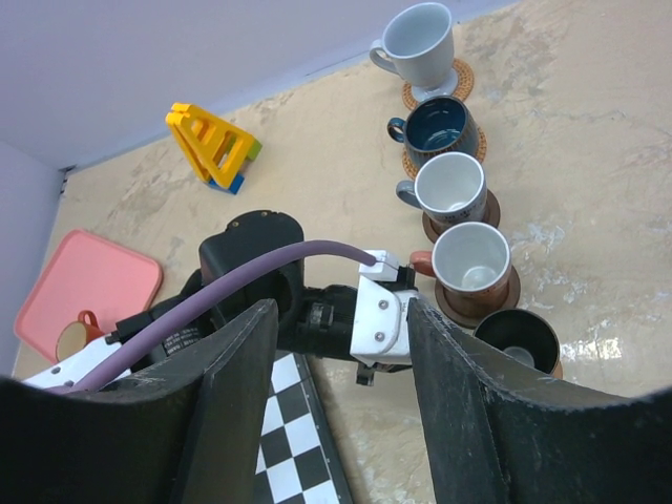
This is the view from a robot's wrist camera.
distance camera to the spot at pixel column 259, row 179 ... 25.8 in
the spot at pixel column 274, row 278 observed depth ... 10.7 in
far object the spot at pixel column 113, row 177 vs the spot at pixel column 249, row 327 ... the spot at pixel column 113, row 177
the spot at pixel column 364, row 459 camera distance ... 17.2 in
